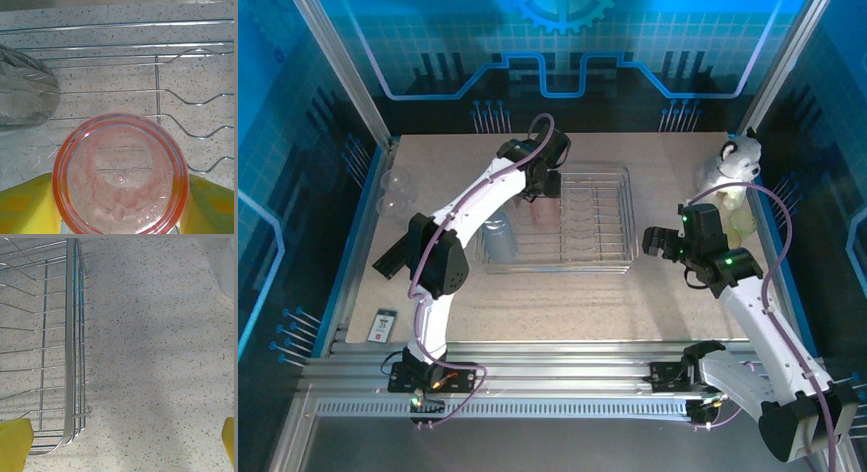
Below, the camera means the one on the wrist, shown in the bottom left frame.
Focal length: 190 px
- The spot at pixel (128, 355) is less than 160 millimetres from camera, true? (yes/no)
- No.
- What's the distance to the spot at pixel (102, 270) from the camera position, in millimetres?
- 334 millimetres.
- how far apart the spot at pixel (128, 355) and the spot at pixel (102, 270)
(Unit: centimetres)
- 16.1 centimetres.
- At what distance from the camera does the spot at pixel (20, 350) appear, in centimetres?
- 32.6 centimetres.
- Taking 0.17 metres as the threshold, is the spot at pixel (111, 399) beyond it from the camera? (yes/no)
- Yes.
